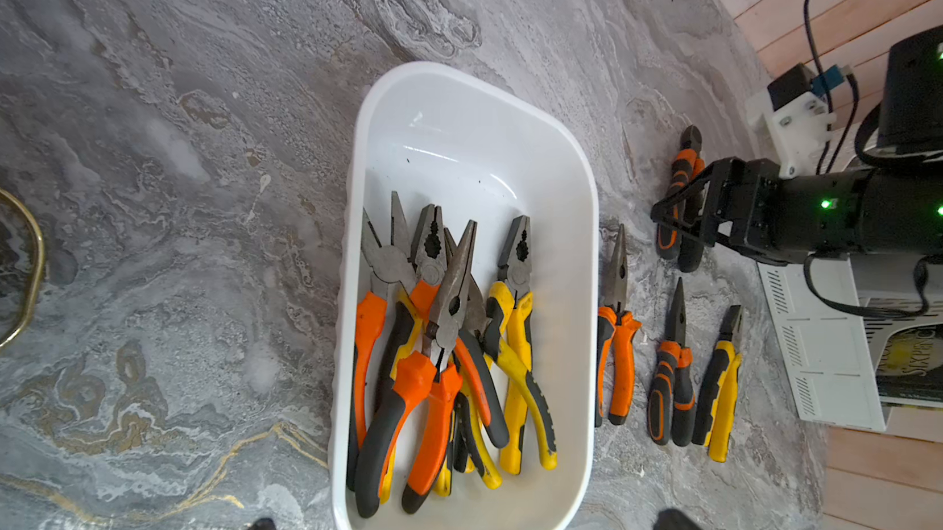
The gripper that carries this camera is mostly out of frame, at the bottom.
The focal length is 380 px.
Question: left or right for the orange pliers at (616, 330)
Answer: right

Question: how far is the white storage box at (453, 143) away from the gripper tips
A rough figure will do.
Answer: 23 cm

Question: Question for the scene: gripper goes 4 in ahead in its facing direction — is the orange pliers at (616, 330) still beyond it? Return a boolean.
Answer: true

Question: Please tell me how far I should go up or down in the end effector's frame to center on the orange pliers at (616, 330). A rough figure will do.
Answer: down: 8 cm

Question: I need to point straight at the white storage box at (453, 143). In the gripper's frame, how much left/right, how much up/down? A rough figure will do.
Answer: left: 1 cm, then up: 7 cm

